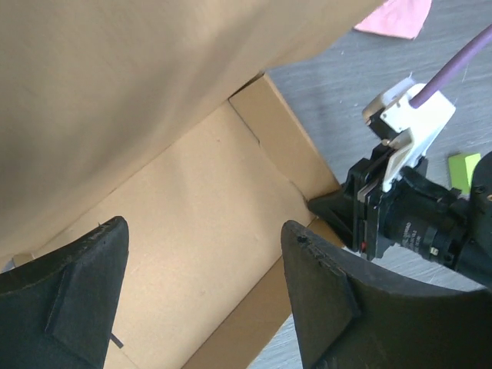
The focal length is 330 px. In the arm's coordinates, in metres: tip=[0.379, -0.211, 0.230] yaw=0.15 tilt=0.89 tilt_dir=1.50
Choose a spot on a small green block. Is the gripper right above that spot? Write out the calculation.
Small green block: pixel (463, 161)
Going straight down, the gripper lands at: (155, 201)
Gap right in the picture ≈ 0.393 m
Gap up in the picture ≈ 0.046 m
Picture right, in the arm's axes = (cos(yaw), sin(yaw)) = (cos(0.15), sin(0.15)) = (0.989, 0.149)
Picture up, in the arm's axes = (-sin(yaw), cos(yaw)) = (-0.149, 0.989)
Move = gap right × picture right + gap up × picture up = 0.393 × (0.989, 0.149) + 0.046 × (-0.149, 0.989) = (0.382, 0.104) m
Target = tip + move = (0.379, -0.211) + (0.382, 0.104) = (0.761, -0.107) m
Length of the move = √(0.382² + 0.104²) = 0.396 m
Lined up (within 0.02 m)? 0.396 ≥ 0.02, so no
